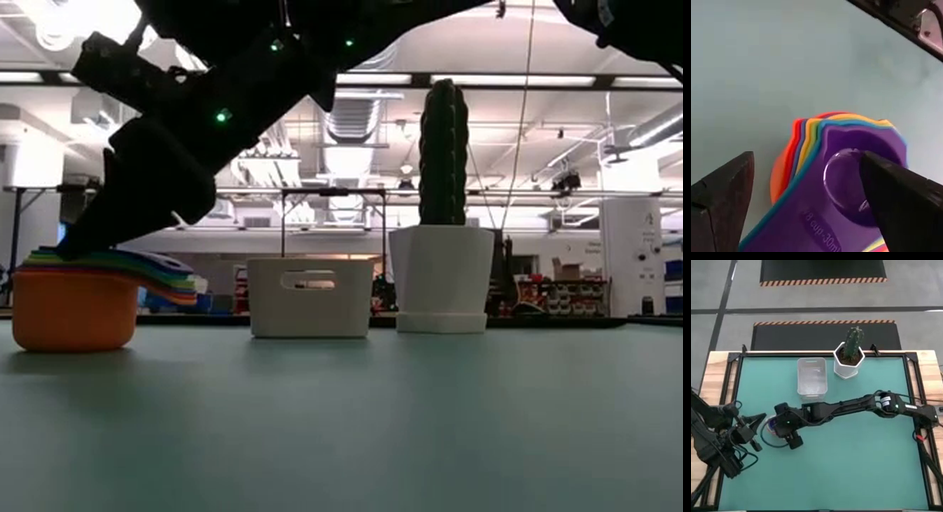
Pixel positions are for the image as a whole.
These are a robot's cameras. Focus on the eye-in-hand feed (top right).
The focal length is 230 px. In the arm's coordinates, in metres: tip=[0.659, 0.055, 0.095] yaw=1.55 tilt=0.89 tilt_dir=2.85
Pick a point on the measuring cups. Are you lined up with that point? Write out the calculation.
Measuring cups: at (838, 174)
Where the gripper would land if lowered vertically: (812, 164)
Offset right in the picture ≈ 0.016 m
Offset up in the picture ≈ -0.002 m
Picture right, in the arm's axes = (cos(yaw), sin(yaw)) = (cos(1.55), sin(1.55)) = (0.021, 1.000)
Picture up, in the arm's axes = (-sin(yaw), cos(yaw)) = (-1.000, 0.021)
Move = offset right × picture right + offset up × picture up = 0.016 × (0.021, 1.000) + (-0.002) × (-1.000, 0.021) = (0.002, 0.016) m
Target = tip + move = (0.659, 0.055) + (0.002, 0.016) = (0.661, 0.071) m
Length of the move = √(0.002² + 0.016²) = 0.016 m
Lined up (within 0.02 m)? 0.016 < 0.02, so yes
